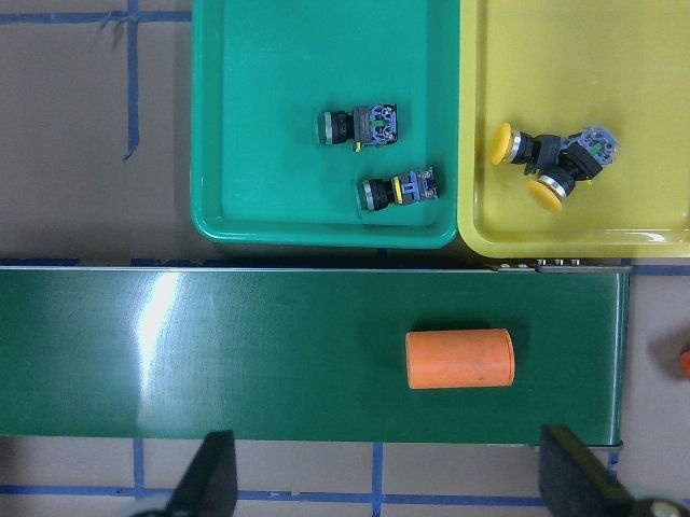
left or right for the orange cylinder at pixel x=444, y=358
Reply in plain English.
Answer: For the orange cylinder at pixel x=444, y=358, it's right.
What distance separates the orange cylinder at pixel x=444, y=358 from the camera? Reply in plain English.
Answer: Approximately 40.2 cm.
